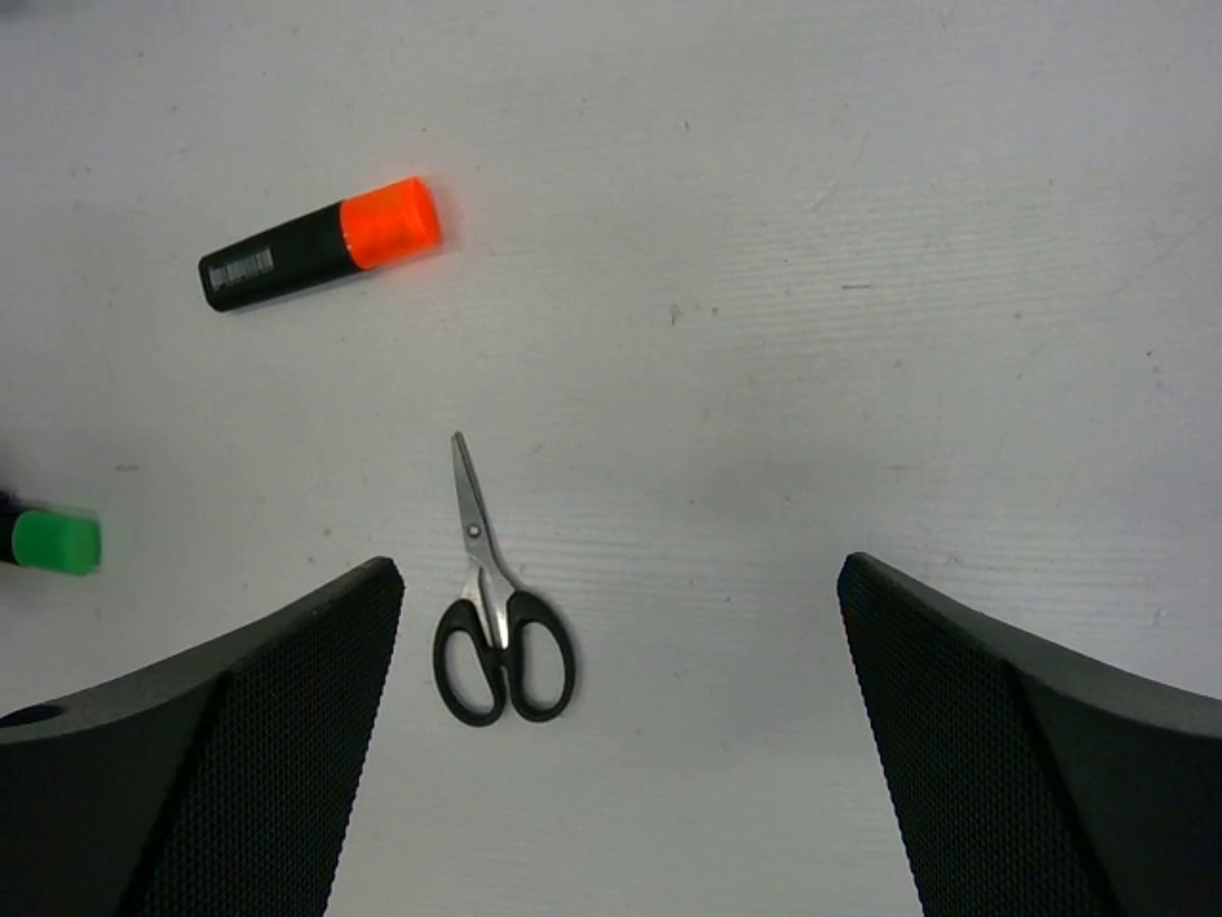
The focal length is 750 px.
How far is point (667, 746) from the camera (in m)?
0.287
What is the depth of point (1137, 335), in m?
0.235
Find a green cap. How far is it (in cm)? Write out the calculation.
Position in the image: (58, 543)
Edge pixels: (52, 571), (61, 514)
Size in the image = sqrt((61 - 52)^2 + (571 - 514)^2) = 58 px
True size: about 2.6 cm
Distance from the camera = focal length * true size / size in the image = 750 * 2.6 / 58 = 33.6 cm
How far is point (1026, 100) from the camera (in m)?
0.235
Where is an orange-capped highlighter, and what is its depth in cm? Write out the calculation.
Position in the image: (358, 234)
Edge pixels: (307, 214), (329, 279)
Size in the image = sqrt((329 - 307)^2 + (279 - 214)^2) = 69 px
True size: about 2.5 cm
Distance from the camera = focal length * true size / size in the image = 750 * 2.5 / 69 = 27.2 cm
